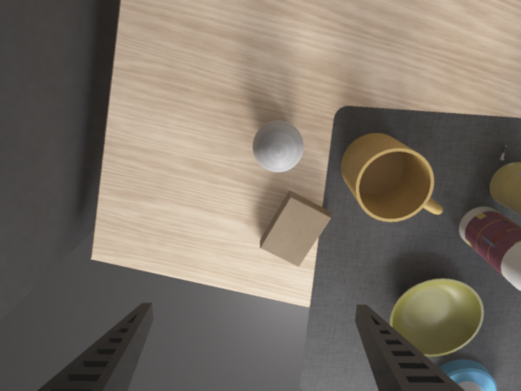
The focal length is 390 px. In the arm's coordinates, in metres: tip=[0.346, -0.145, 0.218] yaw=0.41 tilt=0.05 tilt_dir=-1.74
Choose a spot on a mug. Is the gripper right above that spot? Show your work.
Mug: pixel (388, 178)
Where the gripper would land: (262, 159)
Error right in the picture ≈ 0.150 m
Error up in the picture ≈ -0.031 m
Picture right, in the arm's axes = (cos(yaw), sin(yaw)) = (cos(0.41), sin(0.41)) = (0.917, 0.399)
Picture up, in the arm's axes = (-sin(yaw), cos(yaw)) = (-0.399, 0.917)
Move = error right × picture right + error up × picture up = 0.150 × (0.917, 0.399) + (-0.031) × (-0.399, 0.917) = (0.150, 0.031) m
New position = tip + move = (0.346, -0.145) + (0.150, 0.031) = (0.496, -0.114) m
Distance to move = √(0.150² + 0.031²) = 0.153 m
Lined up (within 0.02 m)? 0.153 ≥ 0.02, so no
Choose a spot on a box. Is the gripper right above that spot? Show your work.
Box: pixel (294, 229)
Where the gripper would land: (262, 159)
Error right in the picture ≈ 0.040 m
Error up in the picture ≈ -0.091 m
Picture right, in the arm's axes = (cos(yaw), sin(yaw)) = (cos(0.41), sin(0.41)) = (0.917, 0.399)
Picture up, in the arm's axes = (-sin(yaw), cos(yaw)) = (-0.399, 0.917)
Move = error right × picture right + error up × picture up = 0.040 × (0.917, 0.399) + (-0.091) × (-0.399, 0.917) = (0.073, -0.067) m
New position = tip + move = (0.346, -0.145) + (0.073, -0.067) = (0.419, -0.212) m
Distance to move = √(0.073² + (-0.067)²) = 0.099 m
Lined up (within 0.02 m)? 0.099 ≥ 0.02, so no
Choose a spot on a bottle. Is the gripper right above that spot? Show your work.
Bottle: pixel (494, 240)
Where the gripper would land: (262, 159)
Error right in the picture ≈ 0.251 m
Error up in the picture ≈ -0.080 m
Picture right, in the arm's axes = (cos(yaw), sin(yaw)) = (cos(0.41), sin(0.41)) = (0.917, 0.399)
Picture up, in the arm's axes = (-sin(yaw), cos(yaw)) = (-0.399, 0.917)
Move = error right × picture right + error up × picture up = 0.251 × (0.917, 0.399) + (-0.080) × (-0.399, 0.917) = (0.262, 0.027) m
New position = tip + move = (0.346, -0.145) + (0.262, 0.027) = (0.608, -0.118) m
Distance to move = √(0.262² + 0.027²) = 0.263 m
Lined up (within 0.02 m)? 0.263 ≥ 0.02, so no
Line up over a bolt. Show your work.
Bolt: pixel (503, 153)
Where the gripper would land: (262, 159)
Error right in the picture ≈ 0.281 m
Error up in the picture ≈ 0.002 m
Picture right, in the arm's axes = (cos(yaw), sin(yaw)) = (cos(0.41), sin(0.41)) = (0.917, 0.399)
Picture up, in the arm's axes = (-sin(yaw), cos(yaw)) = (-0.399, 0.917)
Move = error right × picture right + error up × picture up = 0.281 × (0.917, 0.399) + 0.002 × (-0.399, 0.917) = (0.257, 0.114) m
New position = tip + move = (0.346, -0.145) + (0.257, 0.114) = (0.603, -0.031) m
Distance to move = √(0.257² + 0.114²) = 0.281 m
Lined up to begin with (within 0.02 m)? 0.281 ≥ 0.02, so no
